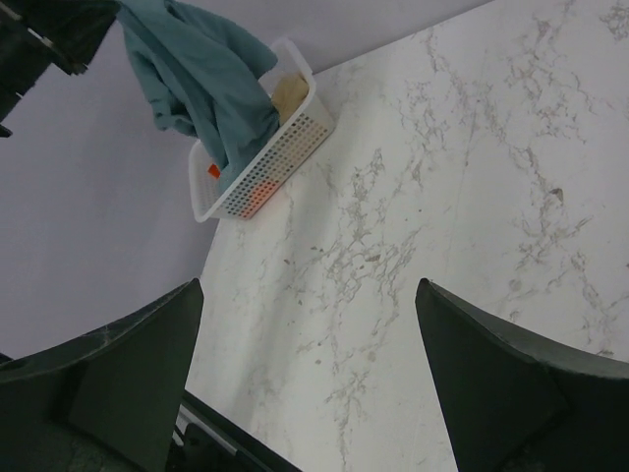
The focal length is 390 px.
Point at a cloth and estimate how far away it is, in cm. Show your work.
Pixel: (200, 66)
Opposite edges: (153, 114), (239, 27)
Apparent span = sqrt((239 - 153)^2 + (114 - 27)^2) = 122 px
Actual span: about 19.1 cm
Depth = focal length * actual span / apparent span = 390 * 19.1 / 122 = 61.1 cm
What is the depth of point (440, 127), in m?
0.544
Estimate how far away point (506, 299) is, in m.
0.402
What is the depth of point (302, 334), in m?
0.593
